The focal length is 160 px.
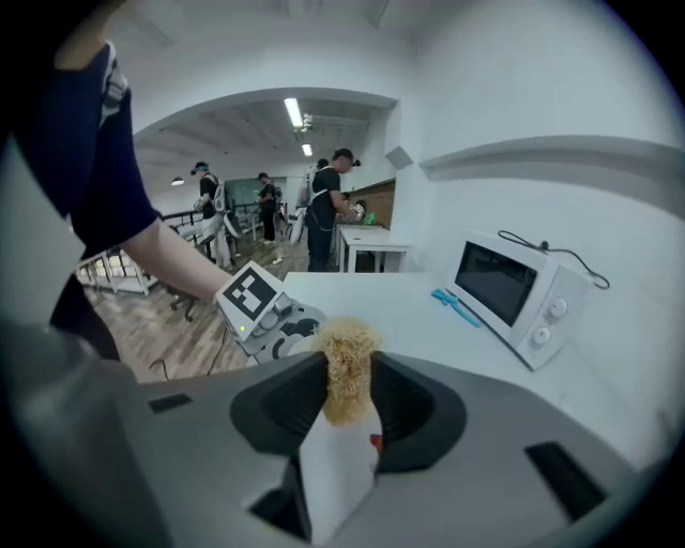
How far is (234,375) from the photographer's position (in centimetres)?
5.6

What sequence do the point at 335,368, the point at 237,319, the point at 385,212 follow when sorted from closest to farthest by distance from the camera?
the point at 335,368
the point at 237,319
the point at 385,212

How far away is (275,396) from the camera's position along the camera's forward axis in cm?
5.4

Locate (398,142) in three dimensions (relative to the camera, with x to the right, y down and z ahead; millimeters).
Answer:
(445, -1131, 1157)

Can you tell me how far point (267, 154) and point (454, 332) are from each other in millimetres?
6219

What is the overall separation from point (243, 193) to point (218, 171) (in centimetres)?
110.6

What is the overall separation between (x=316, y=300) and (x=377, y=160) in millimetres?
2729

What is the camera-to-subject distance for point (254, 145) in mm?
3908

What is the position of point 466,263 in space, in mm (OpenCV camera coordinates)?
(406, -27, 482)

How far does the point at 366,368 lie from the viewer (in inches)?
4.08

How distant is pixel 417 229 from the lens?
1.42 meters

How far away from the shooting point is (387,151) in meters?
1.37

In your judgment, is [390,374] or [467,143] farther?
[467,143]

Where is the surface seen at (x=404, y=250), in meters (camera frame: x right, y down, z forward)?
(0.476, -0.177, 1.320)

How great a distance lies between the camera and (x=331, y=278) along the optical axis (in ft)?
2.07

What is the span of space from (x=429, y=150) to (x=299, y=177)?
488.3cm

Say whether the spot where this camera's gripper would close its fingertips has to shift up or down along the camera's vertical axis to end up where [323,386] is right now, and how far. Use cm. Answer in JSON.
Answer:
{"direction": "down", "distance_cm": 2.7}

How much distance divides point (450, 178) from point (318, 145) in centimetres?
496.0

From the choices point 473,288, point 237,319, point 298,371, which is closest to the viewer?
point 298,371

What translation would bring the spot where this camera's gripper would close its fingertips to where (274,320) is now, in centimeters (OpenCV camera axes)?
(-9.2, 1.3, 9.6)

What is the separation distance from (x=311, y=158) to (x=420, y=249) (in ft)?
16.43

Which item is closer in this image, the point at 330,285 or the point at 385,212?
the point at 330,285

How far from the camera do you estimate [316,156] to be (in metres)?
4.54

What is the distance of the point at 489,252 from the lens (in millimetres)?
384

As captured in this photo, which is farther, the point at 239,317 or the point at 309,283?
the point at 309,283

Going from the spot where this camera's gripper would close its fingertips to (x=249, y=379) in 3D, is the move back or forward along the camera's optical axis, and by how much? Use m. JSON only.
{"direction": "back", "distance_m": 0.051}

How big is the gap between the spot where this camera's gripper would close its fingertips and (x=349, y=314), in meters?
0.34
